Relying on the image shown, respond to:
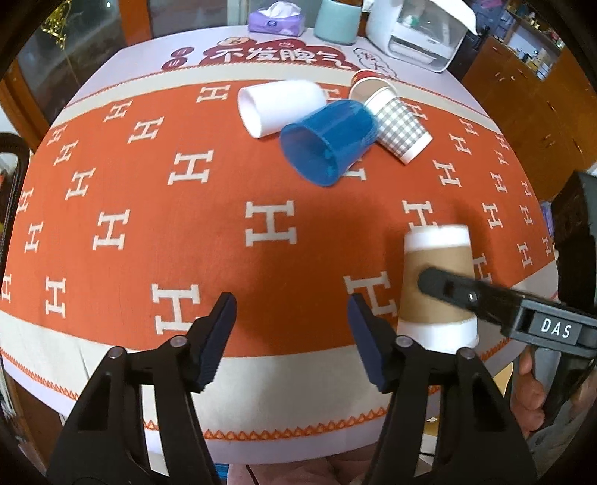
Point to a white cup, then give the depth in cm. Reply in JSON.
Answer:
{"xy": [278, 106], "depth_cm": 22.0}

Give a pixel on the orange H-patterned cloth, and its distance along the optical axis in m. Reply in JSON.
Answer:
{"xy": [149, 223], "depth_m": 0.202}

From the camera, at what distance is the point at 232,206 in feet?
0.725

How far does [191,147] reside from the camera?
0.244 metres

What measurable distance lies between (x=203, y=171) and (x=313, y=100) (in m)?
0.150

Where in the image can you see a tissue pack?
(276, 18)

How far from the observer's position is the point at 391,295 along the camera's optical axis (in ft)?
0.676

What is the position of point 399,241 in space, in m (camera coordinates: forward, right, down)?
(0.230, 0.115, 0.007)

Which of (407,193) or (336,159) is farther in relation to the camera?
(407,193)

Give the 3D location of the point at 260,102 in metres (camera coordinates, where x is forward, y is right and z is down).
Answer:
(0.211, -0.035, -0.140)

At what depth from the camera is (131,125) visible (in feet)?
0.826

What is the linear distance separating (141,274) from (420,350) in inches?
8.81

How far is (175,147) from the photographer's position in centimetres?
24.2

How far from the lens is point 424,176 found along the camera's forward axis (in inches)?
10.83

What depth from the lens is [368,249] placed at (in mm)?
222

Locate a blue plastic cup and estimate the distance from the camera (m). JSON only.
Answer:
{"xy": [328, 143], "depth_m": 0.191}

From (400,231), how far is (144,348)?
0.934 feet

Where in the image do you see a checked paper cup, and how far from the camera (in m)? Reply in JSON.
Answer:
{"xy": [395, 124], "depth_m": 0.232}

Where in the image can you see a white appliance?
[414, 31]

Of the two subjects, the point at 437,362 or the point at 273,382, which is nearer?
the point at 437,362

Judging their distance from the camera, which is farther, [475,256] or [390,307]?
[475,256]

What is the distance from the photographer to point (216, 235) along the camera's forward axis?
0.208 meters

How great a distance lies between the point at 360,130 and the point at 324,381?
0.818ft
